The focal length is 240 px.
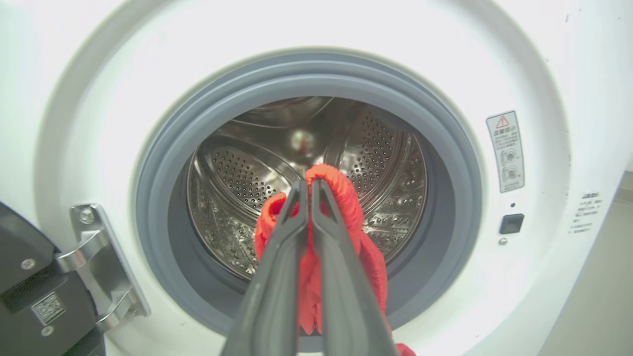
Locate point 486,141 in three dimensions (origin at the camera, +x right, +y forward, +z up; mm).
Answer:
(156, 216, 27)

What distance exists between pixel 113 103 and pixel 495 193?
35.4cm

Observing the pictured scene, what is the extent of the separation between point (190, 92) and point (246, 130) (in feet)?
1.26

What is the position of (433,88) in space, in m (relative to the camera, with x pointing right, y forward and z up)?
(0.097, 0.196, 0.068)

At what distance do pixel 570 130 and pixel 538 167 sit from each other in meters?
0.04

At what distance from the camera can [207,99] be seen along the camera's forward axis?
0.630ft

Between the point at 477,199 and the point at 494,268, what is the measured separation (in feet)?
0.34

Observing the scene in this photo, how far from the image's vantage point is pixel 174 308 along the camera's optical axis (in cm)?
28.1

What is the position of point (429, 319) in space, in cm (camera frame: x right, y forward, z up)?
(14.8, 30.4, -19.0)

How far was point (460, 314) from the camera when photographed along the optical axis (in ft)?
0.99

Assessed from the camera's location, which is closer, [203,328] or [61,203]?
[61,203]

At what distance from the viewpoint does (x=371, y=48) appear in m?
0.18

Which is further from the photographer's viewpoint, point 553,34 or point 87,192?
point 87,192

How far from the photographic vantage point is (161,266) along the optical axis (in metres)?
0.26

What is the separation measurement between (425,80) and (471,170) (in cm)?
9.8

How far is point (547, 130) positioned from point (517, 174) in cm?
4.7

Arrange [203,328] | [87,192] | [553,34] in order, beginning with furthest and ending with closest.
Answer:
1. [203,328]
2. [87,192]
3. [553,34]

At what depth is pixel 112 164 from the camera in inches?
8.35

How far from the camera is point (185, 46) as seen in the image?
0.18m

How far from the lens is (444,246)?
26.7cm

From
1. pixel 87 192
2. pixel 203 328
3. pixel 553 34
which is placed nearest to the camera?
pixel 553 34

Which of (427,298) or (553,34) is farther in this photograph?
(427,298)

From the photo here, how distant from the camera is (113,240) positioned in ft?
0.77
